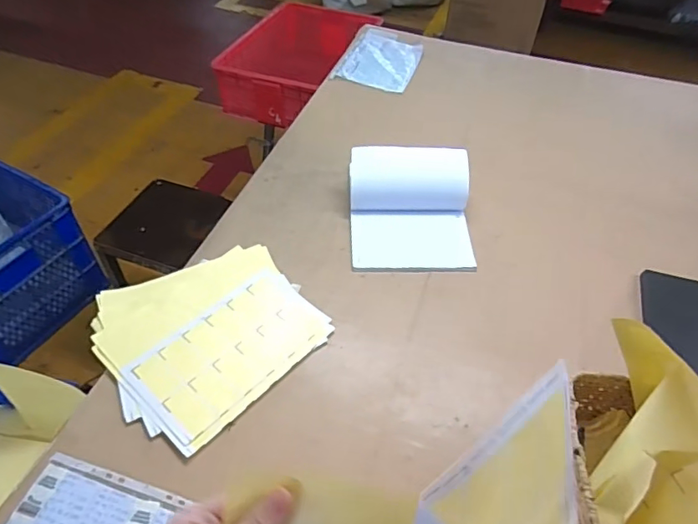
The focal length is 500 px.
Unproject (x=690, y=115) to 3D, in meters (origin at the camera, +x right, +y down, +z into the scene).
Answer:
(0.924, -0.397, 1.323)

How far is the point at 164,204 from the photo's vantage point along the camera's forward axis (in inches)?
53.14

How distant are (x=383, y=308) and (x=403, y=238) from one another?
178mm

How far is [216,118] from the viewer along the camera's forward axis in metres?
2.28

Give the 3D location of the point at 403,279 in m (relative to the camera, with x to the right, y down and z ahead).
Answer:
(0.104, 0.033, 0.942)

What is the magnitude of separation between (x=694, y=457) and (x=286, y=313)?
62.1cm

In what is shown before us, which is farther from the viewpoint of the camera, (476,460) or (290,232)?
(290,232)

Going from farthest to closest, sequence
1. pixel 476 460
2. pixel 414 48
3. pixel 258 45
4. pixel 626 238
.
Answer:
pixel 258 45 > pixel 414 48 > pixel 626 238 > pixel 476 460

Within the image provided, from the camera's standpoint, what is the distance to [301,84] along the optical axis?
4.883 feet

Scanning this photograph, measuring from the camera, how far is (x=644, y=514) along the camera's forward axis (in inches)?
23.09

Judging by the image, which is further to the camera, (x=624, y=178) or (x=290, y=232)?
(x=624, y=178)

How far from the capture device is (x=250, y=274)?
3.094 feet

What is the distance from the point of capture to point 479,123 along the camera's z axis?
1265mm

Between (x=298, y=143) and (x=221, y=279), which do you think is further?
(x=298, y=143)

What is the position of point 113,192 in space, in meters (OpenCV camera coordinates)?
(-0.891, -0.264, 1.904)

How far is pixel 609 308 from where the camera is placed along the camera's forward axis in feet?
3.00

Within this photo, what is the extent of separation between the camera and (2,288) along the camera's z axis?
4.547 feet

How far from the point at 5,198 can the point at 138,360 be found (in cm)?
105.9

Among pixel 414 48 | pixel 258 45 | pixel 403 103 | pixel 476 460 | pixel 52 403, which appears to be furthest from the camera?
pixel 258 45

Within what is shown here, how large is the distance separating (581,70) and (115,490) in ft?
4.93

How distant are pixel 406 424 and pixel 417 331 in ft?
0.62

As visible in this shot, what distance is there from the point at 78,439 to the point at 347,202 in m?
0.65

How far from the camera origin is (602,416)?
0.74 meters
